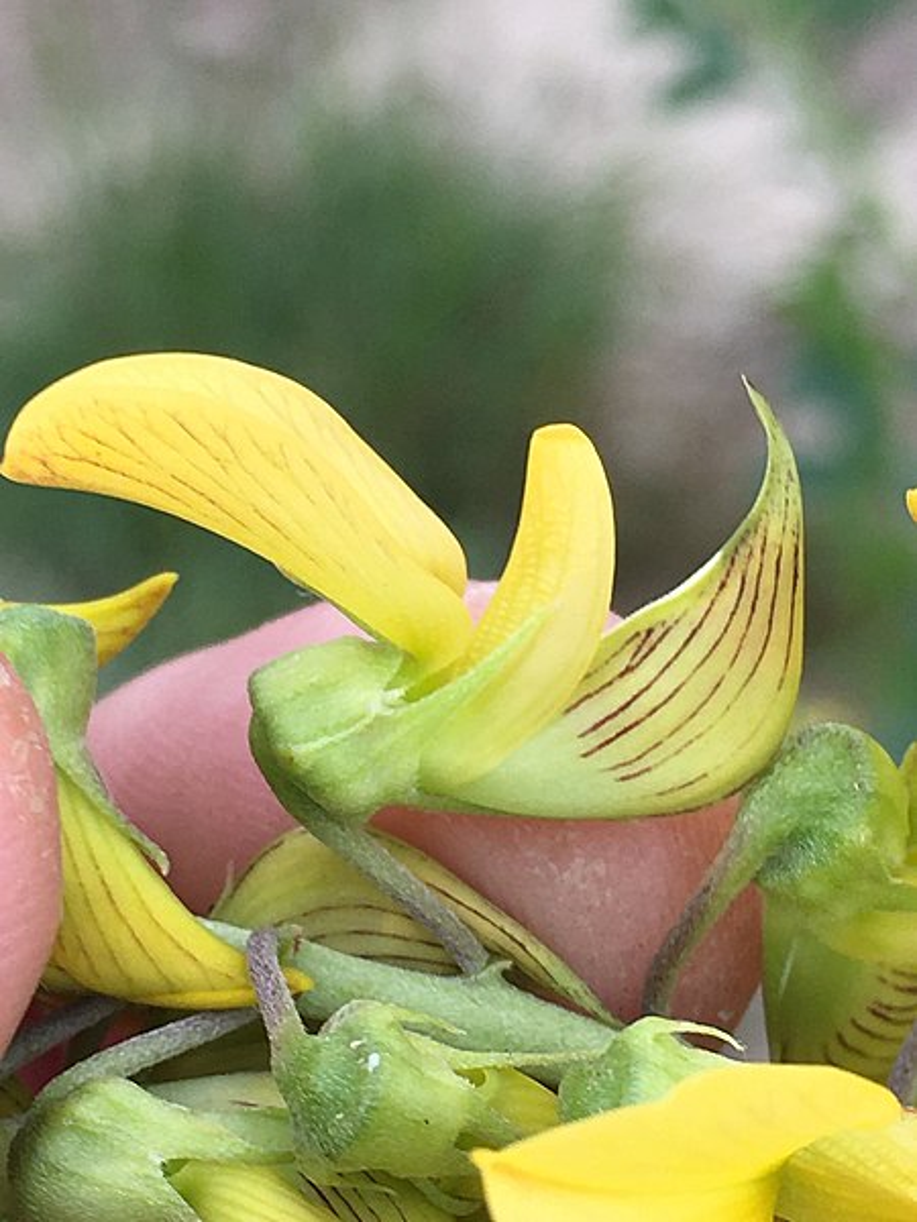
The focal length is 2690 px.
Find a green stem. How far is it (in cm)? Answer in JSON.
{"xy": [445, 1003], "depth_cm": 9.5}
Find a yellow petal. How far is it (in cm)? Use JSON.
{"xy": [681, 681], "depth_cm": 9.6}
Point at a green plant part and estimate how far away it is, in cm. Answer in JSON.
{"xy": [380, 1086], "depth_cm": 8.5}
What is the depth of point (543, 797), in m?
0.097
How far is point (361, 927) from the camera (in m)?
0.104
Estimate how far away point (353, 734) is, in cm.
9.4
